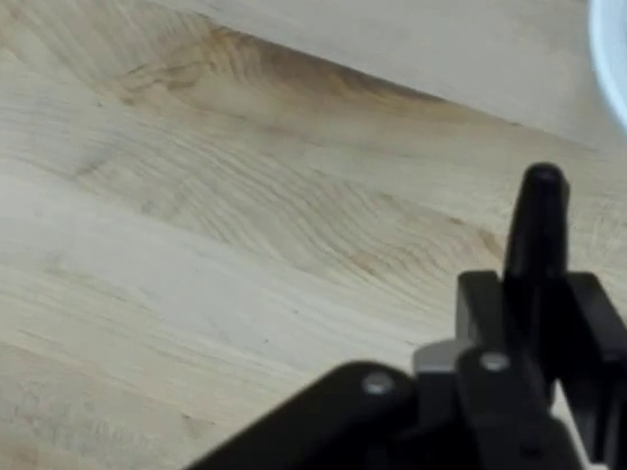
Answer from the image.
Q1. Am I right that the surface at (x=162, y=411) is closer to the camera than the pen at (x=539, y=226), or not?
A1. no

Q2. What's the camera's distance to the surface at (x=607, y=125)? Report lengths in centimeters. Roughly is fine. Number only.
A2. 29

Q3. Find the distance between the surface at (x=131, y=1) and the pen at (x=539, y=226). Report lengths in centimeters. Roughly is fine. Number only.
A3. 23

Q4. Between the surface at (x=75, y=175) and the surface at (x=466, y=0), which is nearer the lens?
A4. surface at (x=466, y=0)

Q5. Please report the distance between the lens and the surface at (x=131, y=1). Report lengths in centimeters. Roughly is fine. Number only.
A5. 34

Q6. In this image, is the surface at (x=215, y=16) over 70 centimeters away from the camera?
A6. no

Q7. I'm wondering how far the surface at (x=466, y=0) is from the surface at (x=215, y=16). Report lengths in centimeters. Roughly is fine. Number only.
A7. 10

